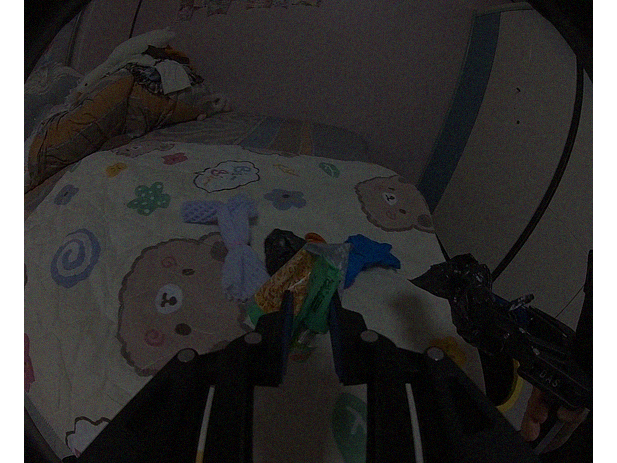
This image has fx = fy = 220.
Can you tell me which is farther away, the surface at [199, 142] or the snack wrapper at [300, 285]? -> surface at [199, 142]
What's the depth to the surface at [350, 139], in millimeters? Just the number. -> 1209
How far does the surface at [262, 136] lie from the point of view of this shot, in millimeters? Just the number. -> 963
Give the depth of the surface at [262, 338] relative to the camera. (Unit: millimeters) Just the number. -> 76
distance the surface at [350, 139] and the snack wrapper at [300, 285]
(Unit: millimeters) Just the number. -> 1290
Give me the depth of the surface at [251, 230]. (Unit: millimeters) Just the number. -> 341
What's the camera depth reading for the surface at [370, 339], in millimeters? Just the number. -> 77
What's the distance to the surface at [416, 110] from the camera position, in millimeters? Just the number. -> 1306
